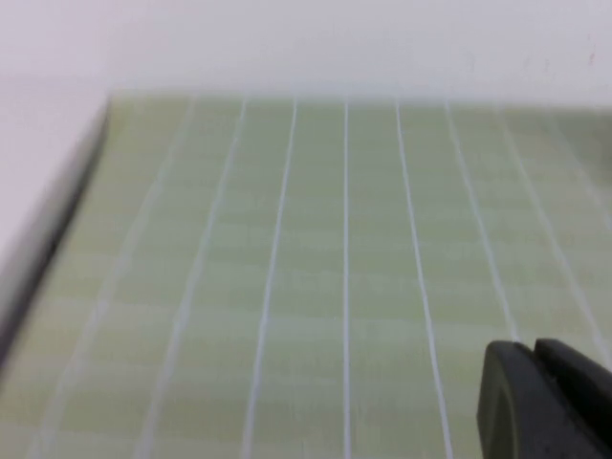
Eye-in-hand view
[request] Estimate the distance from the camera to the spot at (x=116, y=73). [inches]
[reply] 23.2 inches
[request] How far are the spot at (x=404, y=188) and the spot at (x=412, y=27) from each other in inches?
[reply] 7.3 inches
[request] How far is the spot at (x=343, y=93) from where the picture was taken in inches?
[reply] 23.5 inches
[request] camera distance: the spot at (x=155, y=134) less than the spot at (x=133, y=261)? True or false?
[reply] false
